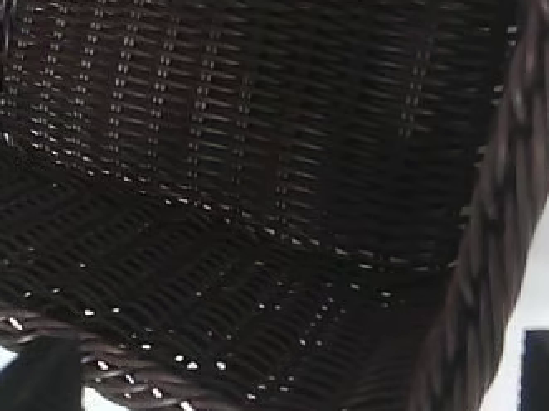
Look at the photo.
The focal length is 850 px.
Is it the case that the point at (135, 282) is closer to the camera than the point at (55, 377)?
no
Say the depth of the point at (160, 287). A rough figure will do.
292mm
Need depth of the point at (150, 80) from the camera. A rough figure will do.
361mm
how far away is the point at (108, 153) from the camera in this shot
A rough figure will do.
367mm
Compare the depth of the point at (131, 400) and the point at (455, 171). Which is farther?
the point at (455, 171)
